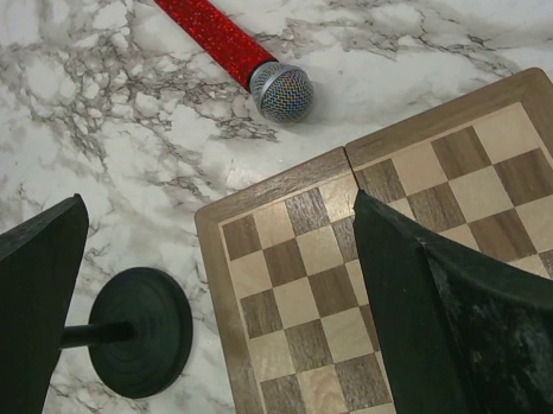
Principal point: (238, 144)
**Question:** Quick one: the red microphone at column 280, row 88 relative to the gripper fingertips, in cm, axes x right, y up, z backward?
**Answer:** (4.0, 6.5, -22.6)

